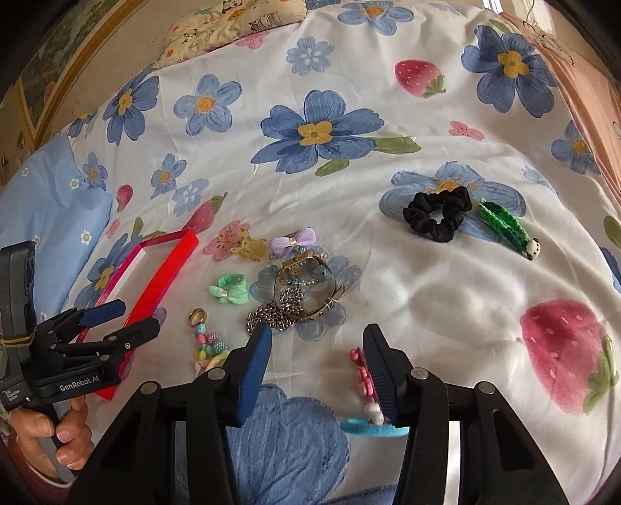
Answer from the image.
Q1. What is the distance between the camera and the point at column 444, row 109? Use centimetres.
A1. around 37.7cm

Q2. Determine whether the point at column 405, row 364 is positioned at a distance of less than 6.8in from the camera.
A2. yes

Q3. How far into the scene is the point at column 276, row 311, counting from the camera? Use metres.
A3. around 0.215m

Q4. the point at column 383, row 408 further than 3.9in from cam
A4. no

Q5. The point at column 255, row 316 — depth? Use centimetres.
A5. around 21.6cm

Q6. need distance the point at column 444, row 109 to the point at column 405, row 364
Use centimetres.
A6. around 53.7cm

